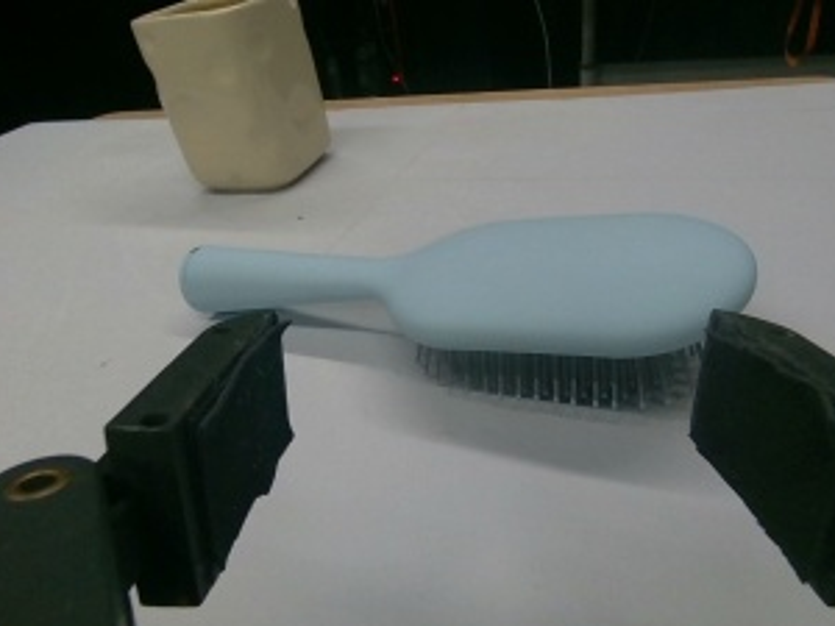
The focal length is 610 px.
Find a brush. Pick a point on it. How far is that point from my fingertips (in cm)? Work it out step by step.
Where the fingertips would meet: pixel (488, 380), depth ≈ 11.2 cm
Brush: pixel (552, 310), depth ≈ 18.0 cm
Forward = object depth - fingertip depth = 18.0 - 11.2 = 6.8 cm
Right of the fingertips ≈ 2.4 cm
Down from the fingertips ≈ -1.6 cm
Total distance = √(forward² + right² + down²) = √(6.8² + 2.4² + (-1.6)²) = 7.4 cm
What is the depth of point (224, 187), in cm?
39.6
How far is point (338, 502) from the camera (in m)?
0.181
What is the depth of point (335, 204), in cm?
35.6
